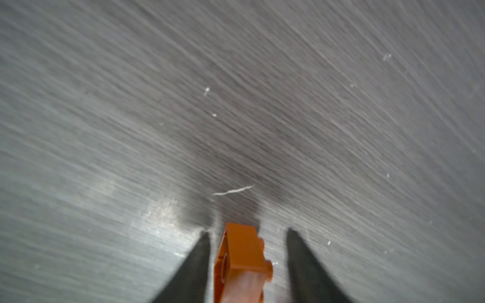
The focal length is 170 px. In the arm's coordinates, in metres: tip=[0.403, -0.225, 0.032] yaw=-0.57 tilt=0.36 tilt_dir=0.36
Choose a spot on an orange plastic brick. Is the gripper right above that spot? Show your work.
Orange plastic brick: at (243, 270)
Where the gripper would land: (245, 242)
Offset right in the picture ≈ -0.005 m
Offset up in the picture ≈ 0.003 m
Picture right, in the arm's axes = (cos(yaw), sin(yaw)) = (cos(-0.57), sin(-0.57)) = (0.842, -0.540)
Picture up, in the arm's axes = (-sin(yaw), cos(yaw)) = (0.540, 0.842)
Move = offset right × picture right + offset up × picture up = -0.005 × (0.842, -0.540) + 0.003 × (0.540, 0.842) = (-0.003, 0.005) m
Target = tip + move = (0.403, -0.225) + (-0.003, 0.005) = (0.400, -0.220) m
Distance to move = √((-0.003)² + 0.005²) = 0.006 m
Lined up (within 0.02 m)? 0.006 < 0.02, so yes
